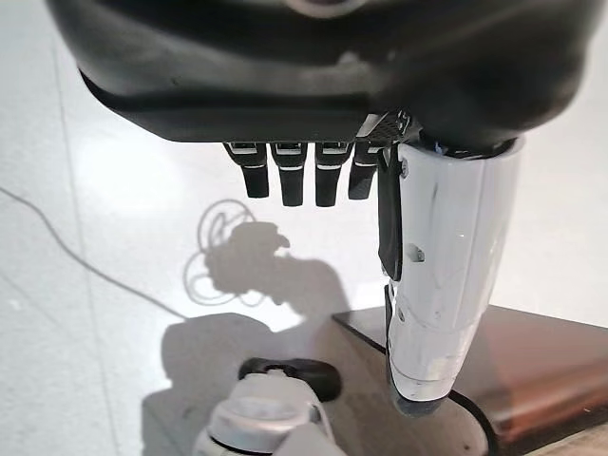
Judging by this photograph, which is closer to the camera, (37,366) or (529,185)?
(37,366)

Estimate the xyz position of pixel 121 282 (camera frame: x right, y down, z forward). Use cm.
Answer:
(-32.4, 10.1, 52.2)

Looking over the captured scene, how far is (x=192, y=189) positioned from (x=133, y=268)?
0.557 ft

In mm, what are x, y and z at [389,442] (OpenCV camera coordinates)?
(141, 399, 560)

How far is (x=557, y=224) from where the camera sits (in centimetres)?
69.1

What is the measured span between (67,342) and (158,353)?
0.454 feet

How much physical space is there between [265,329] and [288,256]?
0.447 ft

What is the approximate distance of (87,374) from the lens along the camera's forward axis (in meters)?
0.488

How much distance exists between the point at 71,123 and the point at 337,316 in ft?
1.958

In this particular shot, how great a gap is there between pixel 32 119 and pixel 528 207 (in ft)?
3.265

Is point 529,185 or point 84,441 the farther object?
point 529,185

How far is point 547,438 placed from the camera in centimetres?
25.2

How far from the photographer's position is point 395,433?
56.4cm

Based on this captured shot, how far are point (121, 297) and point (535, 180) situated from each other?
877mm

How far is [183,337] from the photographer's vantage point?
20.72 inches

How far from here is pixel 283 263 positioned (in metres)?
0.584

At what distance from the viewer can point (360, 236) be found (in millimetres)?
624

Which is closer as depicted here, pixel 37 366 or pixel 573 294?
pixel 37 366

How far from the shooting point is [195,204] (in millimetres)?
572

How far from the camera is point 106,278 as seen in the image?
0.519m

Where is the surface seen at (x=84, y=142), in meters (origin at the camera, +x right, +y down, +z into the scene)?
(-0.409, -0.145, 0.551)
